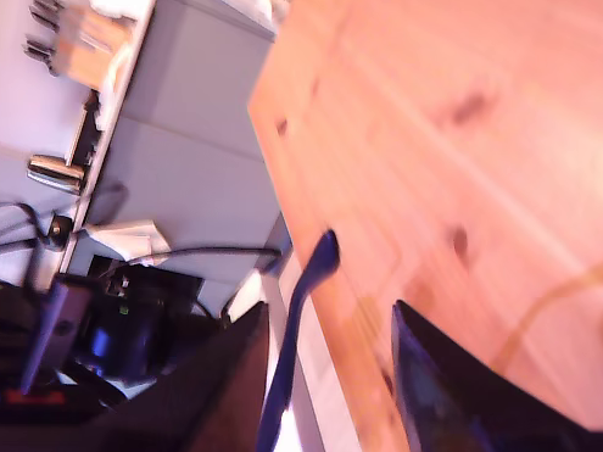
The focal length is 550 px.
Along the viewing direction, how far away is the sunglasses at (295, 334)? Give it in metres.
Depth: 0.47 m.

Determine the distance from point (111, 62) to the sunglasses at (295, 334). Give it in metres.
Just about 1.99 m.

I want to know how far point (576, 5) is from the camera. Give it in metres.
That's 0.27 m.

